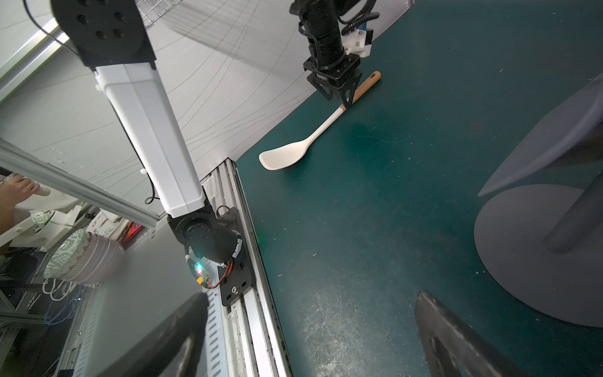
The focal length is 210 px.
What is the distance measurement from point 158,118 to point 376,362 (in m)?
0.376

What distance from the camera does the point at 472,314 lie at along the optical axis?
0.231m

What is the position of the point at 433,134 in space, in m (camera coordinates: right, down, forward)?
(0.218, -0.081, 0.373)

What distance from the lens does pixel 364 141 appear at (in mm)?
440

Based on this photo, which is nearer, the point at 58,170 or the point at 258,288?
the point at 258,288

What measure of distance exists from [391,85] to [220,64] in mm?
416

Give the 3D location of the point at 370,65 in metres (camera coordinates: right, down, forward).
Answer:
(0.169, -0.301, 0.580)

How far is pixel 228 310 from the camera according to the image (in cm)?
37.8

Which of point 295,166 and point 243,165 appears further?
point 243,165

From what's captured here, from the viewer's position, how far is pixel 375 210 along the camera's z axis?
0.349 metres

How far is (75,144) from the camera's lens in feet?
1.607

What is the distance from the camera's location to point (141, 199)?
618 mm

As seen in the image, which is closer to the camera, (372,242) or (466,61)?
(372,242)

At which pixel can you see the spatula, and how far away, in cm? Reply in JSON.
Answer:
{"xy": [321, 128], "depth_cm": 51.0}

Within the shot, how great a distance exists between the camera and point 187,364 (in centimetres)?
8.2

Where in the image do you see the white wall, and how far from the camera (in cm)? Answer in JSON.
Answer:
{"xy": [228, 82], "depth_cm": 54.7}

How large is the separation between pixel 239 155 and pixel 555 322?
2.263 feet

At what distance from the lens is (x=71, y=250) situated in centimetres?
52.7

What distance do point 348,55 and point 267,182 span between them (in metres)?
0.304
